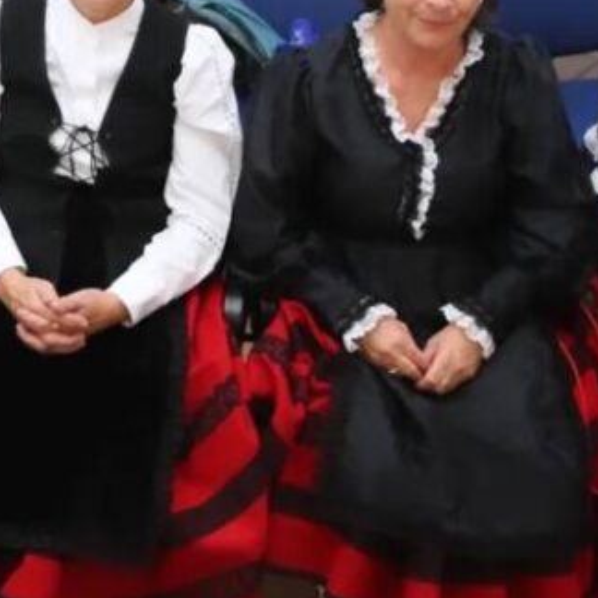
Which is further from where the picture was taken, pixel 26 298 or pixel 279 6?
pixel 279 6

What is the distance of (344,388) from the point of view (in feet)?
6.85

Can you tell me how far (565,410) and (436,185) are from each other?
15.7 inches

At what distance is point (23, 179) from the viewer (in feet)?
7.40

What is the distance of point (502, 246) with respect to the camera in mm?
2238

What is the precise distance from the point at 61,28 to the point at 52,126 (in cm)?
16

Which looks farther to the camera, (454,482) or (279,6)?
(279,6)

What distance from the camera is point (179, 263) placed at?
7.10 feet

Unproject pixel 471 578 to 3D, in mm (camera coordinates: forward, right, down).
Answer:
(2056, 251, 407)

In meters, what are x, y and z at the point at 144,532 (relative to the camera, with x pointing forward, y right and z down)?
(1.94, -0.22, 0.33)

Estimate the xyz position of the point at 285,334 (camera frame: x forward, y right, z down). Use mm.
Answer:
(2239, -23, 57)

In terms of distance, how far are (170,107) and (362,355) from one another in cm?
51

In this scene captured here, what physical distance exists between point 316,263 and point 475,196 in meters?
0.28

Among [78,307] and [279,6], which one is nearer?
[78,307]

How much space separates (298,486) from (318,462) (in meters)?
0.08

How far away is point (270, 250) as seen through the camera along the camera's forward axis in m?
2.21

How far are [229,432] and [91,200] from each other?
480 millimetres

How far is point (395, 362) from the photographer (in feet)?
6.83

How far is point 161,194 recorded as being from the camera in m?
2.27

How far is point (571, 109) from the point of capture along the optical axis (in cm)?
315

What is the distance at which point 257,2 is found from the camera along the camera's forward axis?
3.11 m
